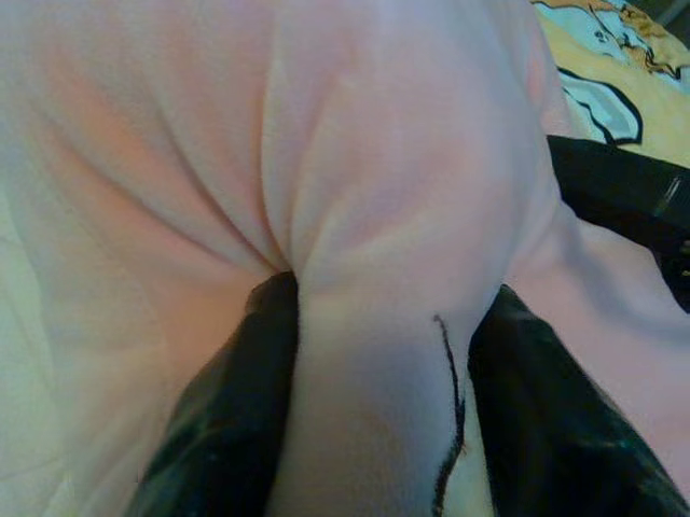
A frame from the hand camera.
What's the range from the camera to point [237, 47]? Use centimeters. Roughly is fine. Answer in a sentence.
The range from the camera to point [237, 47] is 7 centimeters.
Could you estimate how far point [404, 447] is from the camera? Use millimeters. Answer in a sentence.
Seen from the camera, point [404, 447] lies at a depth of 58 millimeters.
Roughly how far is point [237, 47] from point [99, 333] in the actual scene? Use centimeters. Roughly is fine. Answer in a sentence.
Between point [237, 47] and point [99, 333], the distance is 7 centimeters.
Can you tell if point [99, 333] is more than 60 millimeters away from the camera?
yep
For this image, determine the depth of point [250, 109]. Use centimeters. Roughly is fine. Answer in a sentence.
The camera is separated from point [250, 109] by 7 centimeters.
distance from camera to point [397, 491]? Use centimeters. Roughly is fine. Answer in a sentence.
Point [397, 491] is at a depth of 6 centimeters.
